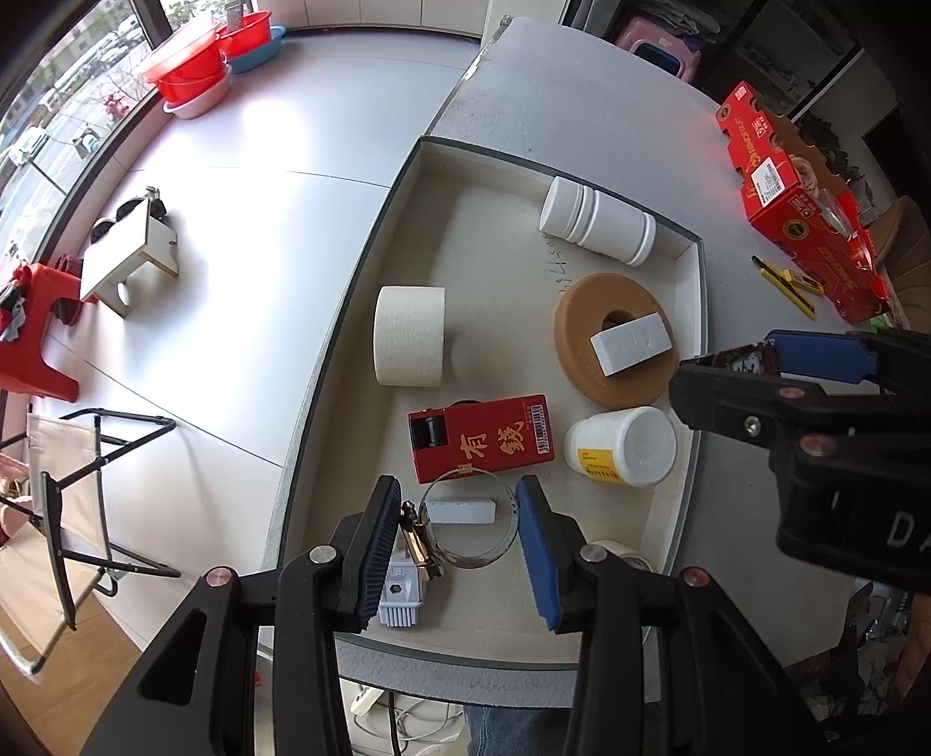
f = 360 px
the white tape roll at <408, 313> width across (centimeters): 2.8
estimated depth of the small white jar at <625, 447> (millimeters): 128
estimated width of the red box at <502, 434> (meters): 0.031
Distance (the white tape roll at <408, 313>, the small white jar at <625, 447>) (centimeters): 10.2
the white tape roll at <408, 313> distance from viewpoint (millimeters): 143
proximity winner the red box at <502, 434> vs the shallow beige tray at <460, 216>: red box
